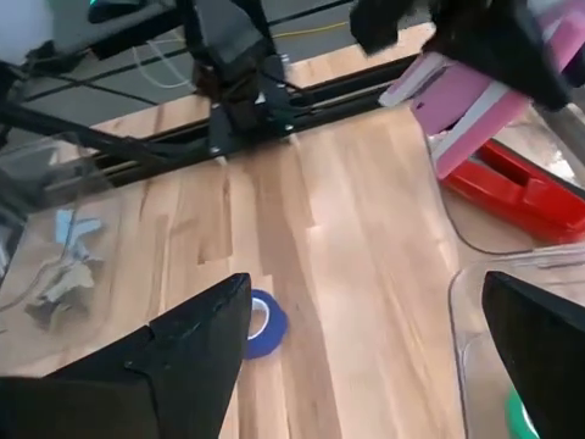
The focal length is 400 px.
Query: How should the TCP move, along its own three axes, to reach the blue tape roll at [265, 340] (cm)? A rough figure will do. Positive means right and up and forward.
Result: (-8, -18, 21)
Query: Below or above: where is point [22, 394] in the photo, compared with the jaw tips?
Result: below
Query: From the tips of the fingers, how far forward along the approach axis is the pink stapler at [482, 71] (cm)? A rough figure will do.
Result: 11
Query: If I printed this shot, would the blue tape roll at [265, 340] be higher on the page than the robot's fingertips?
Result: no
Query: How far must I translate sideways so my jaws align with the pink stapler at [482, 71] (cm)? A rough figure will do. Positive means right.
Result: 6
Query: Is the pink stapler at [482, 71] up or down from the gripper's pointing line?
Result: up
